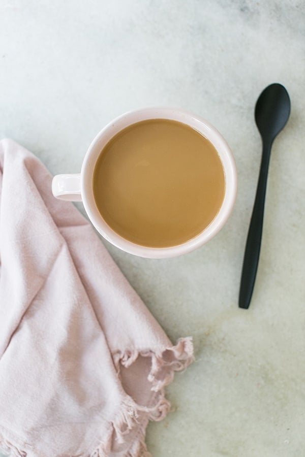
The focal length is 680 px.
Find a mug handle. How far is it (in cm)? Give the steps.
Position in the image: (67, 187)
Endpoints: (52, 180), (81, 195)
Size in the image = √((81 - 52)² + (195 - 180)²) = 33 px
Actual size ≈ 2.0 cm
Distance = focal length × actual size / size in the image = 680 × 2.0 / 33 = 41.2 cm
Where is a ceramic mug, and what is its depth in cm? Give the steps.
Position in the image: (94, 150)
Endpoints: (52, 189), (236, 174)
Size in the image = √((236 - 52)² + (189 - 174)²) = 185 px
Actual size ≈ 11.2 cm
Distance = focal length × actual size / size in the image = 680 × 11.2 / 185 = 41.2 cm
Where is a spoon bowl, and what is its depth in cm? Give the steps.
Position in the image: (272, 111)
Endpoints: (266, 140), (277, 83)
Size in the image = √((277 - 266)² + (140 - 83)²) = 58 px
Actual size ≈ 4.1 cm
Distance = focal length × actual size / size in the image = 680 × 4.1 / 58 = 48.1 cm
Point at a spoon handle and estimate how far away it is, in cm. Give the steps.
Position in the image: (255, 234)
Endpoints: (243, 307), (267, 144)
Size in the image = √((267 - 243)² + (307 - 144)²) = 165 px
Actual size ≈ 11.4 cm
Distance = focal length × actual size / size in the image = 680 × 11.4 / 165 = 47.0 cm
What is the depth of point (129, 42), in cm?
49.4
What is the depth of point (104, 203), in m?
0.42
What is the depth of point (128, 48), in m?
0.49
